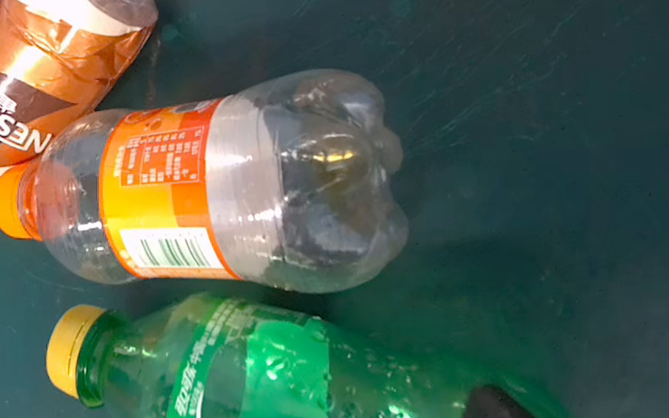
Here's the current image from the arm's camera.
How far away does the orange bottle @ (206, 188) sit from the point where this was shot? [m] 0.167 metres
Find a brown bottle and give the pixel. (34, 75)
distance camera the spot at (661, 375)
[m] 0.195 metres
